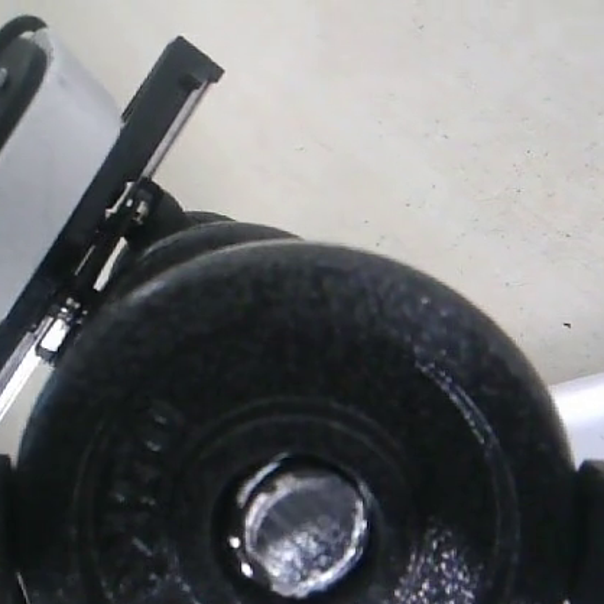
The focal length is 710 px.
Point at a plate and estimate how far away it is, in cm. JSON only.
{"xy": [291, 476], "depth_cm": 9.0}
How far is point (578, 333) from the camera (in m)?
0.338
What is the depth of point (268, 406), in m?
0.091
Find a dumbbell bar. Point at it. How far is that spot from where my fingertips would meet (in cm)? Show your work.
Where the fingertips would meet: pixel (299, 506), depth ≈ 12.0 cm
Dumbbell bar: pixel (304, 528), depth ≈ 8.8 cm
Forward = object depth - fingertip depth = 8.8 - 12.0 = -3.2 cm
Right of the fingertips ≈ 0.1 cm
Down from the fingertips ≈ -0.6 cm
Straight-line distance = √(forward² + right² + down²) = √((-3.2)² + 0.1² + (-0.6)²) = 3.3 cm
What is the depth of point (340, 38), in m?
0.479
